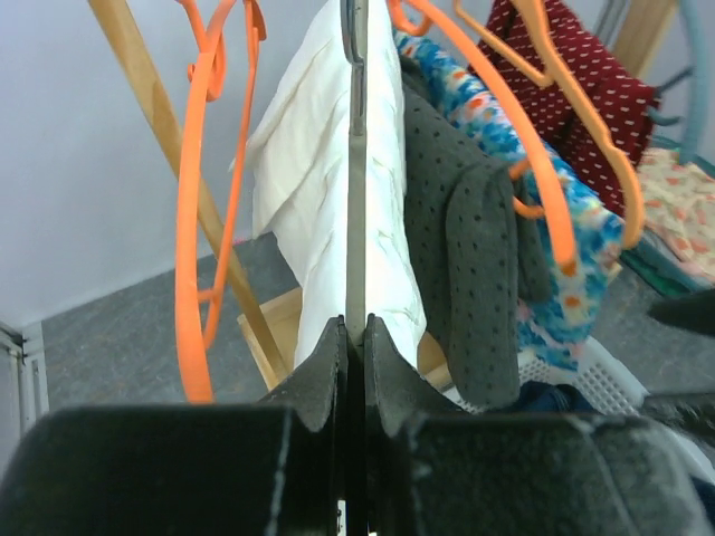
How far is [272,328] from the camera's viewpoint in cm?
70.0

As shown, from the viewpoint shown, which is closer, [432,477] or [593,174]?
[432,477]

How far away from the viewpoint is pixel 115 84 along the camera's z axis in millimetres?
547

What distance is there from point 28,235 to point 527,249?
2.223ft

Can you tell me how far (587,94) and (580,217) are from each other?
15.0 cm

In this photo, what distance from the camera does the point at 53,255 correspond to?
66.9 cm

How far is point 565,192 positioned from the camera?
0.36 m

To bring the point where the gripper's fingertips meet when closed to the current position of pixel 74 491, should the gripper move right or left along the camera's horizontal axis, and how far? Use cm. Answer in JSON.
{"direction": "left", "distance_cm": 1.9}

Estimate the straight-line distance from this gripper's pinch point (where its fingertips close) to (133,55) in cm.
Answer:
19.7

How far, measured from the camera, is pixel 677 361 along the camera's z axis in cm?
65.9

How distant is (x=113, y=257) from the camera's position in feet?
2.38

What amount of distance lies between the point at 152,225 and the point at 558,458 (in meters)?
0.78

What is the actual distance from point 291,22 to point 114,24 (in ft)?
1.43

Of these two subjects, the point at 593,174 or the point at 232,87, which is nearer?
the point at 593,174

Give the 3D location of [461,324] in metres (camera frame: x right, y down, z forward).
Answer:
(0.086, 0.048, 0.385)

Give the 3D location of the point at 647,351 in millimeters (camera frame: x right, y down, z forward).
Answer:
(438, 126, 670)

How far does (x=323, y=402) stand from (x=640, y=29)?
591 mm

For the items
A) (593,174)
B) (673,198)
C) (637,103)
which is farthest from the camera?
(673,198)

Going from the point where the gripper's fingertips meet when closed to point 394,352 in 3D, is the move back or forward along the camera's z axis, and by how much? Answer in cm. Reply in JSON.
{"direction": "back", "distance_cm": 4.3}

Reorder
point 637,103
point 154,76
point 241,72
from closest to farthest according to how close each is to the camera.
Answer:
1. point 154,76
2. point 637,103
3. point 241,72

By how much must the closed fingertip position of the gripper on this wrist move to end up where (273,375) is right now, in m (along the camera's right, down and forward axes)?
(-0.124, 0.129, 0.456)

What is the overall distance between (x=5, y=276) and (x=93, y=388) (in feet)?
0.70

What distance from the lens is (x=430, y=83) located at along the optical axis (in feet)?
1.54

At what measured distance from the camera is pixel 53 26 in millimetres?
474

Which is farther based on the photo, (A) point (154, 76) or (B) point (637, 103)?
(B) point (637, 103)

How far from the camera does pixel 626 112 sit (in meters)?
0.39

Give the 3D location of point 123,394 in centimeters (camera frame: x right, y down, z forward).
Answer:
(-36.2, 18.8, 65.1)
